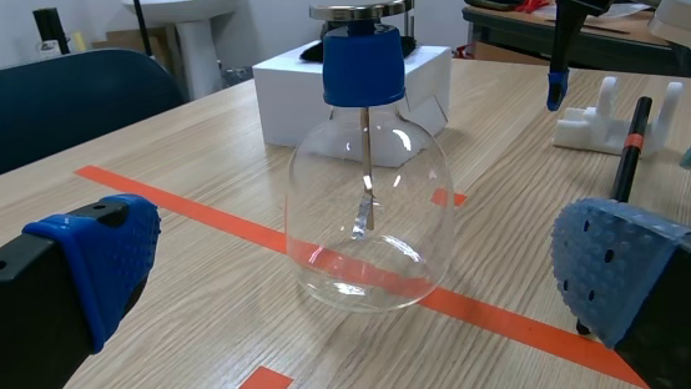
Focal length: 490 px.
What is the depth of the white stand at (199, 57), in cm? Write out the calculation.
Actual span ~ 15.7 cm
Edges: (183, 61), (215, 55)
Span in the image = sqrt((215 - 183)**2 + (61 - 55)**2) = 33 px
Distance = focal length * actual span / span in the image = 490 * 15.7 / 33 = 233.1 cm
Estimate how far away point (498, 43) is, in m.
1.092
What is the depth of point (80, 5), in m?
1.994
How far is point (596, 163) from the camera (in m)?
0.410
